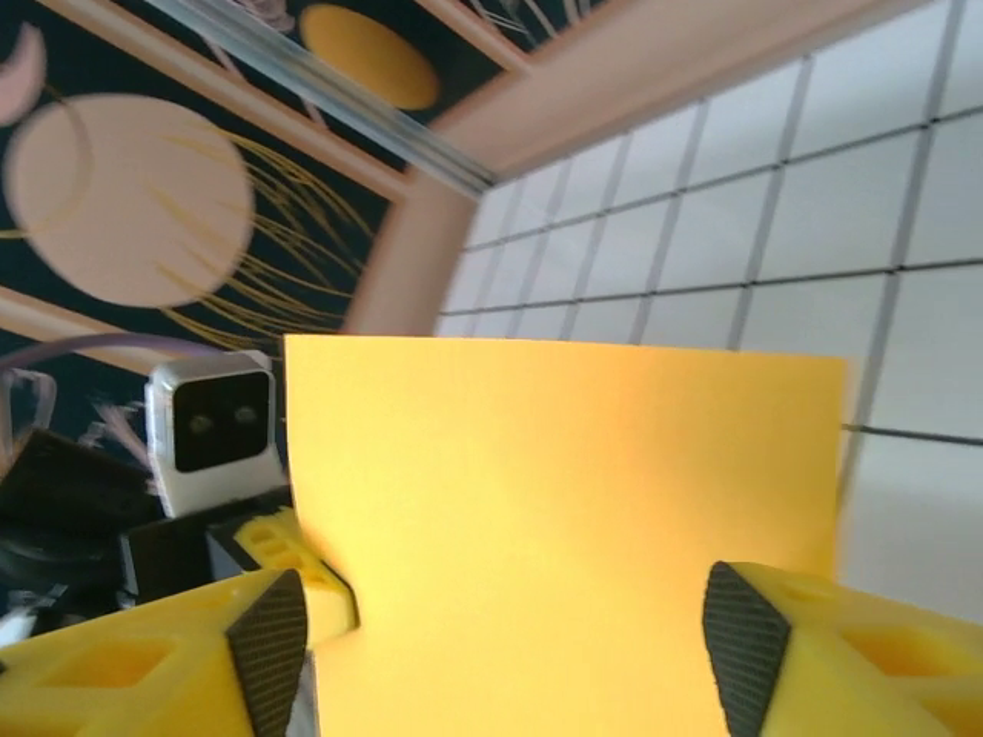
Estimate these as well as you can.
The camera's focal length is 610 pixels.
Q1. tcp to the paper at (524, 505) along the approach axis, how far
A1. 4.7 centimetres.

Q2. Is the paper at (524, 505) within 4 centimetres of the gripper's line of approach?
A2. yes

